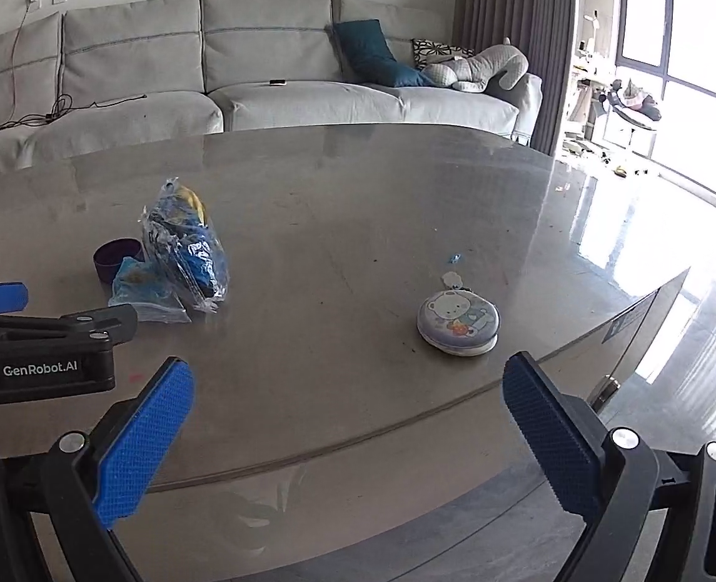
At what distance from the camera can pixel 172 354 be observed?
0.711 ft

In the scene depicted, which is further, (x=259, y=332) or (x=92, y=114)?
(x=92, y=114)

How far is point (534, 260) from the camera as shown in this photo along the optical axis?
0.34 m

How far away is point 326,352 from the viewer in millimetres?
233

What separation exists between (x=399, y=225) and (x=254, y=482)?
0.28 m

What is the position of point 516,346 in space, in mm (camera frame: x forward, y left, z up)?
(245, -108, -39)

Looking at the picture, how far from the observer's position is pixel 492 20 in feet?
6.41

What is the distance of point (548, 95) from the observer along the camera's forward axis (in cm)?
185.2

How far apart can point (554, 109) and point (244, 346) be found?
2.31 m

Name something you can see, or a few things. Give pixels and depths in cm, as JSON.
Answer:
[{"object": "grey table", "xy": [349, 219], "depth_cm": 38.6}, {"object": "round flat cartoon pouch", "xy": [459, 326], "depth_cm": 23.6}, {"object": "grey sofa", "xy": [224, 94], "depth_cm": 129.6}]

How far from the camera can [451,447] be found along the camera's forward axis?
0.26 meters

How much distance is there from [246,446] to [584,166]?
317.9 centimetres

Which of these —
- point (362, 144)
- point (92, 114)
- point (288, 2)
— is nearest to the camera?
point (362, 144)

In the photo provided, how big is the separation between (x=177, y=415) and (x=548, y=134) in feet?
7.88

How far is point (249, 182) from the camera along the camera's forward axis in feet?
1.50

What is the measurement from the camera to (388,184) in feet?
1.57

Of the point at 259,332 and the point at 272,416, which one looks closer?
the point at 272,416

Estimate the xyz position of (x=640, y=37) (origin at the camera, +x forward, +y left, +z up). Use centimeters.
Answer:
(240.2, -288.2, 243.3)
